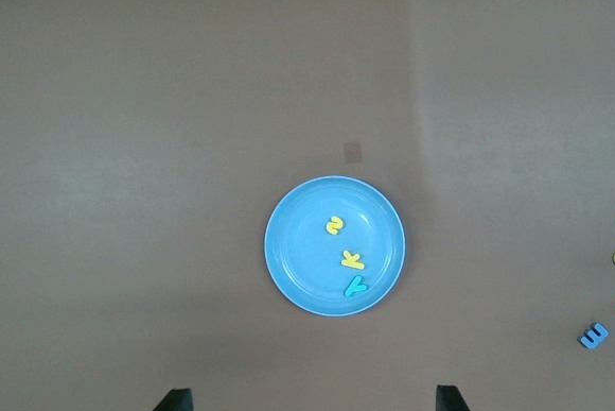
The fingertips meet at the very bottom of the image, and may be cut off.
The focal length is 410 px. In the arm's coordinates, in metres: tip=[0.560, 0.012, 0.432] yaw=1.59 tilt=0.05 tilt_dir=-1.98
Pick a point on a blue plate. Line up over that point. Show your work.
Blue plate: at (308, 242)
Going straight down, the gripper lands at: (348, 262)
Error right in the picture ≈ -0.057 m
Error up in the picture ≈ 0.029 m
Picture right, in the arm's axes = (cos(yaw), sin(yaw)) = (cos(1.59), sin(1.59)) = (-0.019, 1.000)
Picture up, in the arm's axes = (-sin(yaw), cos(yaw)) = (-1.000, -0.019)
Move = error right * picture right + error up * picture up = -0.057 * (-0.019, 1.000) + 0.029 * (-1.000, -0.019) = (-0.028, -0.058) m
Goal = tip + move = (0.560, 0.012) + (-0.028, -0.058) = (0.532, -0.046) m
Length of the move = sqrt((-0.028)^2 + (-0.058)^2) = 0.064 m
Lined up already (within 0.02 m)? 0.064 >= 0.02, so no
